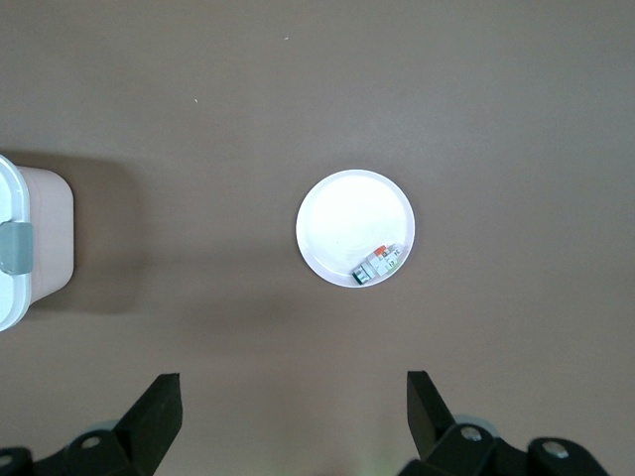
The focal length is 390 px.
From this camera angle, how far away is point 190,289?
637 millimetres

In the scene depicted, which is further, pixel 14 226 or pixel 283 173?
pixel 283 173

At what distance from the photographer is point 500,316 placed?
2.074 ft

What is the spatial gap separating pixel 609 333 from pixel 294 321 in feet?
1.72

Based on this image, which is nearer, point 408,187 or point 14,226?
point 14,226

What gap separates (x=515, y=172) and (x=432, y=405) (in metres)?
0.58

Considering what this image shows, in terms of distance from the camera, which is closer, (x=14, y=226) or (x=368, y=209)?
(x=14, y=226)

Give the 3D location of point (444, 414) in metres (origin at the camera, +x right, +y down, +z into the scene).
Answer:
(0.038, 0.053, 0.116)

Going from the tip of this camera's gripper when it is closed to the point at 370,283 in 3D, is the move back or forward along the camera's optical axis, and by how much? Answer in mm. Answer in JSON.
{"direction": "forward", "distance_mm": 444}

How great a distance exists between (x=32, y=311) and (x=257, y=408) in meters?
0.42

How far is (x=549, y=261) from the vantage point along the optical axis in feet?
2.03

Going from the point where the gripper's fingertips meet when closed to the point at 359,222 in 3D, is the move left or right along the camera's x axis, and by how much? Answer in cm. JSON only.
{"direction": "right", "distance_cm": 7.4}

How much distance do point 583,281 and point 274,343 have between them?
1.706 feet

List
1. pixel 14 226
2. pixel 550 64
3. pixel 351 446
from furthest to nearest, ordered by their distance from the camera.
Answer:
1. pixel 351 446
2. pixel 550 64
3. pixel 14 226

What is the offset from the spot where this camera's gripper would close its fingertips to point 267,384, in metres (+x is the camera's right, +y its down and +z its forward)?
(-0.079, 0.188, 0.492)

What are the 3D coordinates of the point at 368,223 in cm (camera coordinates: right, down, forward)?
(7.7, -2.5, 61.2)

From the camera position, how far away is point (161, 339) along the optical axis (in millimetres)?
649

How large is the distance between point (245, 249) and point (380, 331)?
0.26 meters

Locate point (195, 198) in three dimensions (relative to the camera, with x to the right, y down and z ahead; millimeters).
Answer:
(-199, -66, 618)

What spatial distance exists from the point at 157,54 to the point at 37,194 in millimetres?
273

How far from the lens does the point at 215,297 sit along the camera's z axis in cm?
63.8

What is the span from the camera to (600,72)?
581 millimetres

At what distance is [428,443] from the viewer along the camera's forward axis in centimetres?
12.1

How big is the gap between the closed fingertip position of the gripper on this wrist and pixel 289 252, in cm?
46.5

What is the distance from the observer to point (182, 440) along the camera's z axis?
67.2cm

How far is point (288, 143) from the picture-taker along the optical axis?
0.60 metres

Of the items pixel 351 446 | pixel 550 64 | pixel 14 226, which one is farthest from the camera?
pixel 351 446
